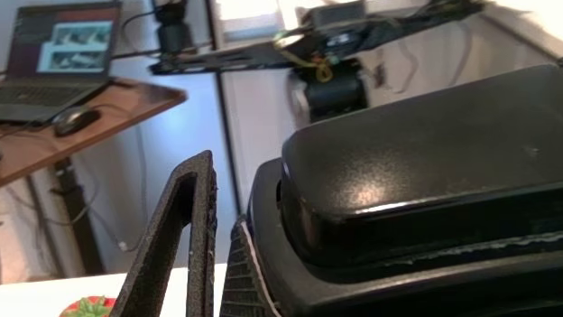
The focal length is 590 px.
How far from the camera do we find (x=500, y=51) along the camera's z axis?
133.3 cm

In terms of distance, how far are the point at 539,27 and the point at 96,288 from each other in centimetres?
96.3

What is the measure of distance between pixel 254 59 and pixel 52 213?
0.648 meters

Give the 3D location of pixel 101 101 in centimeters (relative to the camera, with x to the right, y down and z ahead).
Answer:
(-39.9, -12.5, 126.9)

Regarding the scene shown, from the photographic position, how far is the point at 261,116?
5.624ft

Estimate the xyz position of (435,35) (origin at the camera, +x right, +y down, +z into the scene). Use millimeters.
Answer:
(356, -286, 1443)

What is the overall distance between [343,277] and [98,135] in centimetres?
111.4

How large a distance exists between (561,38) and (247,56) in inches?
24.16

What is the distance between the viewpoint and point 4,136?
113.5 centimetres

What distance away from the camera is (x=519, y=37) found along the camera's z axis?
1.231 metres

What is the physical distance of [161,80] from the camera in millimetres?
1496

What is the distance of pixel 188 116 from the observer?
5.614 feet

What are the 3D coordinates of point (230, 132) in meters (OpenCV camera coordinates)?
(-0.156, -0.076, 1.745)

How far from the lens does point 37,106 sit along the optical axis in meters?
1.240

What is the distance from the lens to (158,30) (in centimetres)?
134.0

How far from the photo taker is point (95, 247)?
145.3 centimetres
